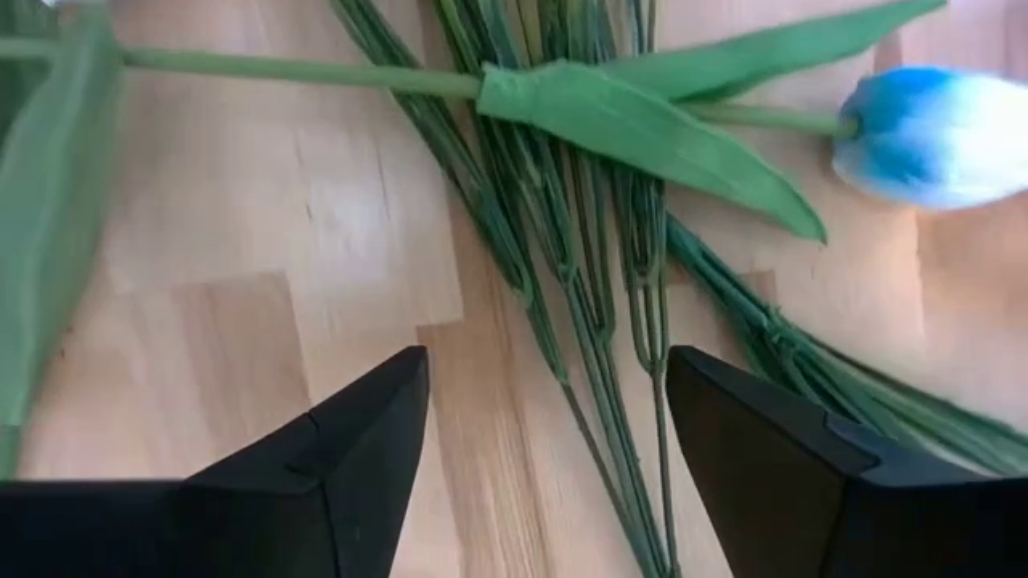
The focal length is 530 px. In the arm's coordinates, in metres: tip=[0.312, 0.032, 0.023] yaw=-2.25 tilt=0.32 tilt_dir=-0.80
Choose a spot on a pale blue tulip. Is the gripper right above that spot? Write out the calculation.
Pale blue tulip: at (934, 154)
Spot straight below the gripper: (552, 352)
Offset right in the picture ~ 0.088 m
Offset up in the picture ~ 0.050 m
Picture right, in the arm's axes = (cos(yaw), sin(yaw)) = (cos(-2.25), sin(-2.25)) = (-0.628, -0.778)
Picture up, in the arm's axes = (-sin(yaw), cos(yaw)) = (0.778, -0.628)
Move = offset right * picture right + offset up * picture up = 0.088 * (-0.628, -0.778) + 0.050 * (0.778, -0.628) = (-0.016, -0.100) m
Target = tip + move = (0.312, 0.032) + (-0.016, -0.100) = (0.296, -0.068) m
Length of the move = sqrt((-0.016)**2 + (-0.100)**2) = 0.101 m
Lined up (within 0.02 m)? 0.101 >= 0.02, so no
